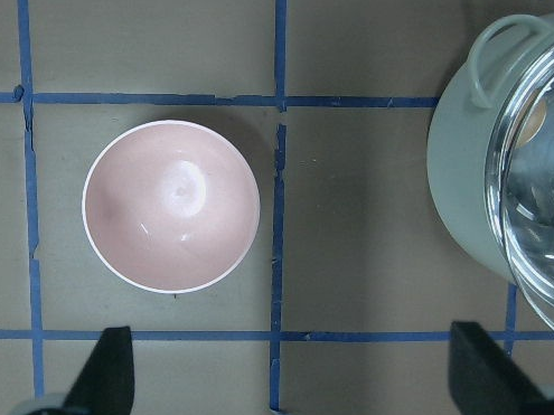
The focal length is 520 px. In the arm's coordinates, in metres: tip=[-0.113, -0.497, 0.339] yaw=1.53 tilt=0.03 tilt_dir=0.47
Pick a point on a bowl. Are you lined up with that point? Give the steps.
Bowl: pixel (170, 192)
Spot straight below the gripper: (255, 166)
Error right in the image ≈ -0.080 m
Error up in the image ≈ -0.023 m
Image right, in the arm's axes = (cos(yaw), sin(yaw)) = (cos(1.53), sin(1.53)) = (0.041, 0.999)
Image up, in the arm's axes = (-sin(yaw), cos(yaw)) = (-0.999, 0.041)
Move = error right × image right + error up × image up = -0.080 × (0.041, 0.999) + (-0.023) × (-0.999, 0.041) = (0.020, -0.081) m
New position = tip + move = (-0.113, -0.497) + (0.020, -0.081) = (-0.093, -0.578) m
Distance to move = √(0.020² + (-0.081)²) = 0.083 m
Lined up (within 0.02 m)? 0.083 ≥ 0.02, so no
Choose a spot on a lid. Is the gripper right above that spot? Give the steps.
Lid: pixel (543, 168)
Spot straight below the gripper: (255, 166)
Error right in the image ≈ 0.261 m
Error up in the image ≈ 0.001 m
Image right, in the arm's axes = (cos(yaw), sin(yaw)) = (cos(1.53), sin(1.53)) = (0.041, 0.999)
Image up, in the arm's axes = (-sin(yaw), cos(yaw)) = (-0.999, 0.041)
Move = error right × image right + error up × image up = 0.261 × (0.041, 0.999) + 0.001 × (-0.999, 0.041) = (0.010, 0.261) m
New position = tip + move = (-0.113, -0.497) + (0.010, 0.261) = (-0.103, -0.236) m
Distance to move = √(0.010² + 0.261²) = 0.261 m
Lined up (within 0.02 m)? 0.261 ≥ 0.02, so no
